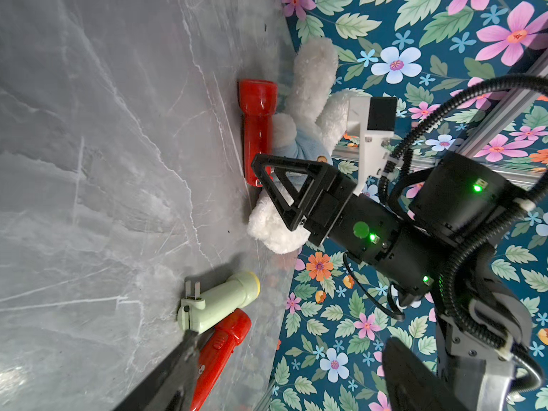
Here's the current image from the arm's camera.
What is the separation between the fingertips and the red flashlight at (258, 92)? Don't use digits.
two hundred fifty-seven millimetres
